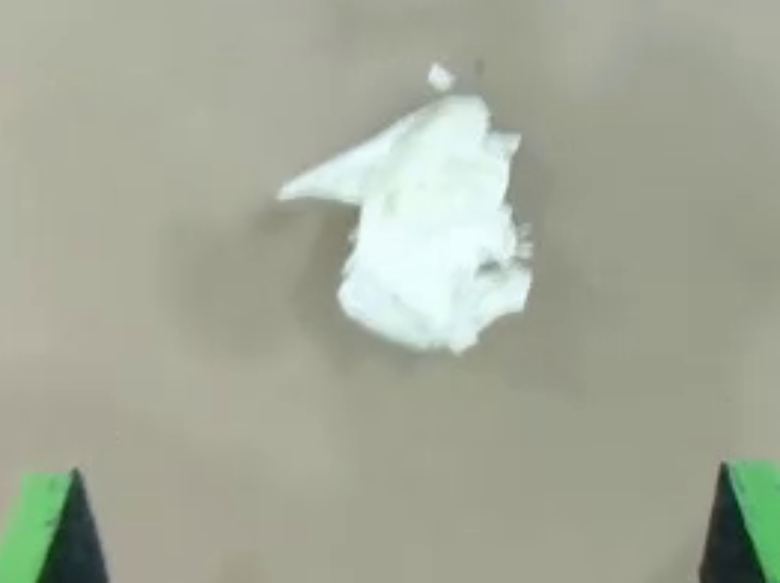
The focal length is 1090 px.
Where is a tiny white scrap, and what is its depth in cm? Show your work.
Pixel: (442, 248)
Endpoints: (380, 135), (488, 323)
Span in the image = sqrt((488 - 380)^2 + (323 - 135)^2) = 217 px
Actual span ≈ 5.4 cm
Depth = focal length * actual span / span in the image = 1090 * 5.4 / 217 = 27.1 cm
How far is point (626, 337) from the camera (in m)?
0.293
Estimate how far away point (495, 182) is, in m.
0.270
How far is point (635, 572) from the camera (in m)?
0.308
